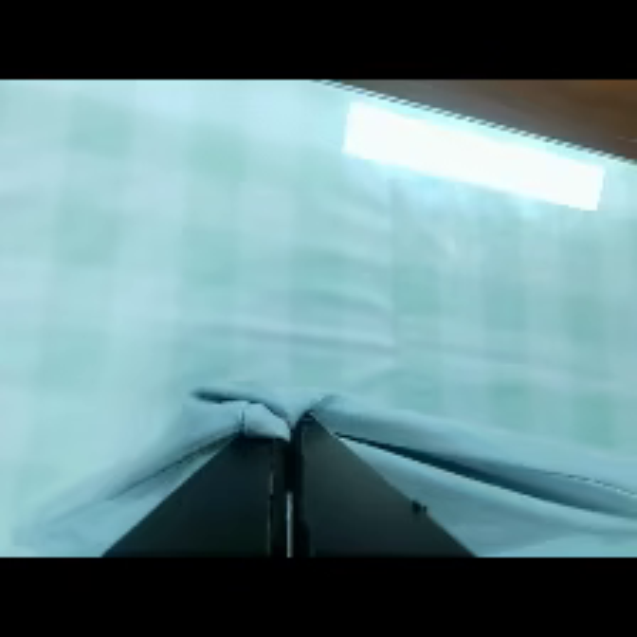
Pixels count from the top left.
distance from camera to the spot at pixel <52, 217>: 41.1 centimetres
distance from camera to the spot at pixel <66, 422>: 38.6 centimetres
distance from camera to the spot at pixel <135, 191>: 43.4 centimetres
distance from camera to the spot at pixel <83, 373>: 39.6 centimetres
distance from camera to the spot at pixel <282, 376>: 43.8 centimetres
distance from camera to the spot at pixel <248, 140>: 47.2 centimetres
